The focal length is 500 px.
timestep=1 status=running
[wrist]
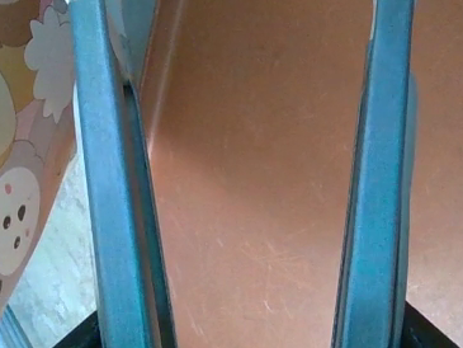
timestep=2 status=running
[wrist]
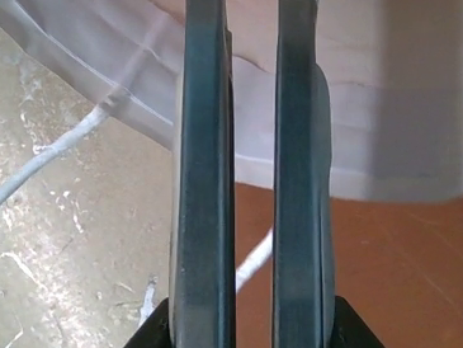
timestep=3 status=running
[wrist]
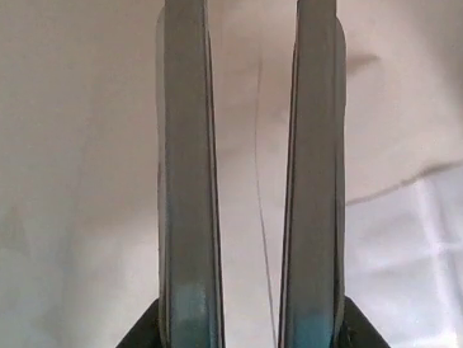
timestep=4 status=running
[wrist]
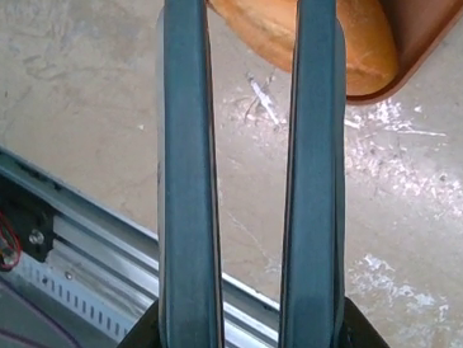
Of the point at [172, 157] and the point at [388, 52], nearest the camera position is the point at [172, 157].
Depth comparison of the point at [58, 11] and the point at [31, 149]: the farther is the point at [31, 149].
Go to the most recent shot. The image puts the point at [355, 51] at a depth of 237 mm.
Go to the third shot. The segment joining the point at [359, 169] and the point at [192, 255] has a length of 177 mm.
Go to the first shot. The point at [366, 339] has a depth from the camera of 72 mm.
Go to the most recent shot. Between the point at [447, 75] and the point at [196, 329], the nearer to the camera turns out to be the point at [196, 329].
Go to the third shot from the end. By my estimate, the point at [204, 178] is 78 mm from the camera.
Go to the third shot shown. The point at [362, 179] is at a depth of 243 mm.
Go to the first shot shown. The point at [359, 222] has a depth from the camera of 75 mm.
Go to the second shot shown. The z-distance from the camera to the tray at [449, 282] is 288 mm.
